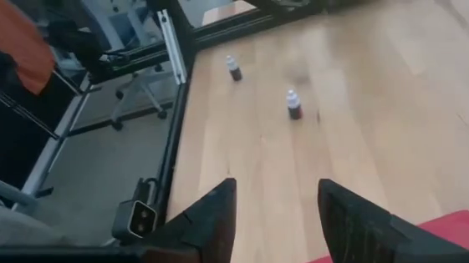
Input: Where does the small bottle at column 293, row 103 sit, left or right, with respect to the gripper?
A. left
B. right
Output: B
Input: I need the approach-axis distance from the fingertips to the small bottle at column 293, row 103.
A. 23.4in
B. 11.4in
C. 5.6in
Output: B
